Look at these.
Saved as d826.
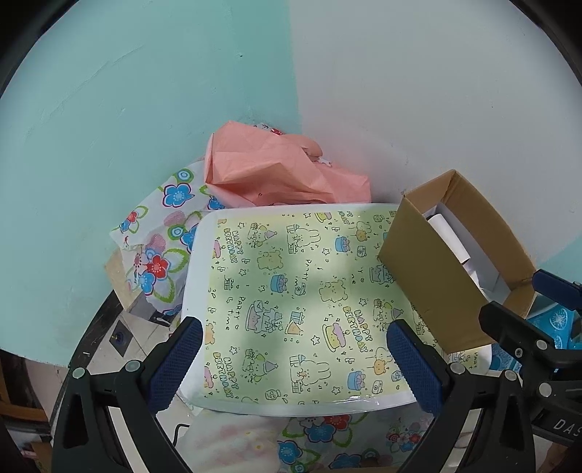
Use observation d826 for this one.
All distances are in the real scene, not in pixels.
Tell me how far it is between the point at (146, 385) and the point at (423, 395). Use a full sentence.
The 3D distance between the point at (146, 385) and the point at (423, 395) comes to 10.5 cm.

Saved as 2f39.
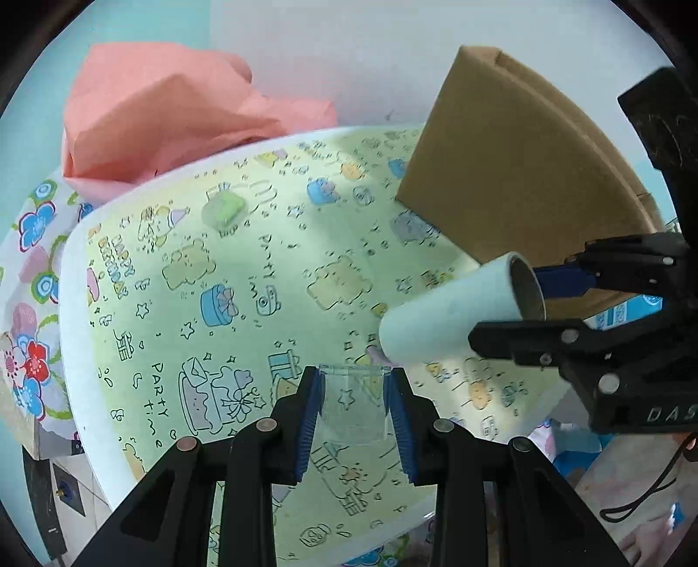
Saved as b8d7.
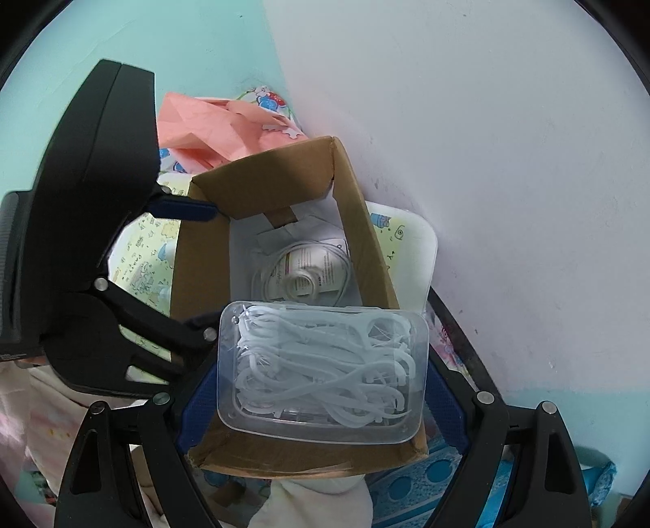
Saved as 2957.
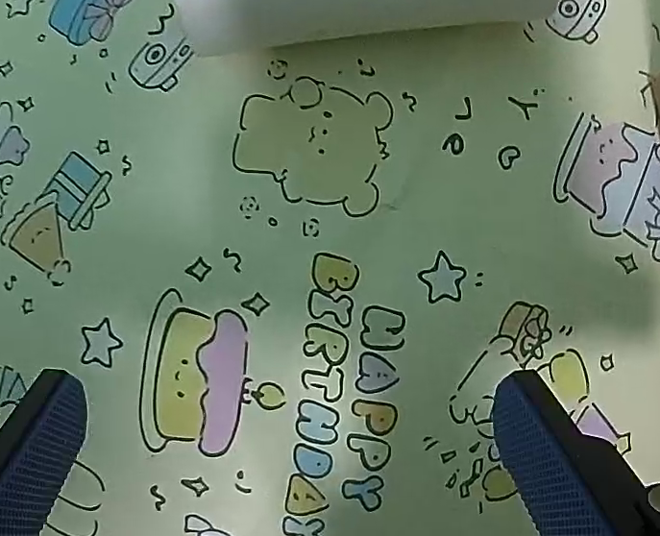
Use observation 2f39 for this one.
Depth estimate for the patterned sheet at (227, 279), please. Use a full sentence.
The distance from the camera to the patterned sheet at (227, 279) is 19.4 cm.

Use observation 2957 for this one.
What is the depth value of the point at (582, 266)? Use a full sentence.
The distance between the lens and the point at (582, 266) is 17.5 cm.

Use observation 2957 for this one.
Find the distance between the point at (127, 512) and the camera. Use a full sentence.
The estimated depth of the point at (127, 512) from the camera is 17.3 cm.

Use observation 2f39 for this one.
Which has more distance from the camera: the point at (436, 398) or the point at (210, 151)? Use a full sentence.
Measured from the camera, the farther of the point at (210, 151) and the point at (436, 398) is the point at (210, 151).

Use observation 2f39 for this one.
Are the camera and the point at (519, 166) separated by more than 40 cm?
No

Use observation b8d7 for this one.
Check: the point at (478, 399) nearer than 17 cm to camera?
Yes

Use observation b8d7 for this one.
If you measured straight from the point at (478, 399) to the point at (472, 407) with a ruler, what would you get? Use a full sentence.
The actual distance between the point at (478, 399) and the point at (472, 407) is close to 0.4 cm.

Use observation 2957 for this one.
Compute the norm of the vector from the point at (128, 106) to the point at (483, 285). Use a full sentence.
The segment joining the point at (128, 106) and the point at (483, 285) has a length of 13.1 cm.

